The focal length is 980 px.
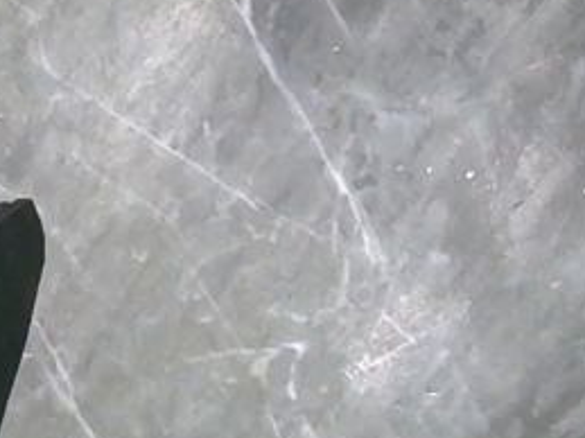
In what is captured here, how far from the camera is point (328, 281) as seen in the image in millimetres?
377

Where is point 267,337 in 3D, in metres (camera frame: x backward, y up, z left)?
(-0.385, -0.045, 0.009)

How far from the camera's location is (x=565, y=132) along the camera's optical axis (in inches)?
13.96

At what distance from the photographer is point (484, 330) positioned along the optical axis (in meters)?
0.380

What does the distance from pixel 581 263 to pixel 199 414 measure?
0.160 meters

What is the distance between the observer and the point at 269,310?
0.381 m

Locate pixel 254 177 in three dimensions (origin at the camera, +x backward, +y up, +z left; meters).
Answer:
(-0.365, 0.016, 0.014)

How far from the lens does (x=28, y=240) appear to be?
0.151 m

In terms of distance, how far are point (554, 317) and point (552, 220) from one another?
39 mm

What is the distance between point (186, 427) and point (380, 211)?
11.7 cm

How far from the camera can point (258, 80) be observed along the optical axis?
35.4cm

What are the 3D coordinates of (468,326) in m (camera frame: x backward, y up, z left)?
(-0.380, -0.041, -0.069)

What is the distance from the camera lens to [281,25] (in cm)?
34.7

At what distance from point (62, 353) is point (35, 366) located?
0.012m

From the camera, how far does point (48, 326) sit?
1.271 feet

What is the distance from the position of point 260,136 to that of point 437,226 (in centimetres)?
7.4

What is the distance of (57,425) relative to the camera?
0.400 meters

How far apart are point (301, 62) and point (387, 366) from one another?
124 mm
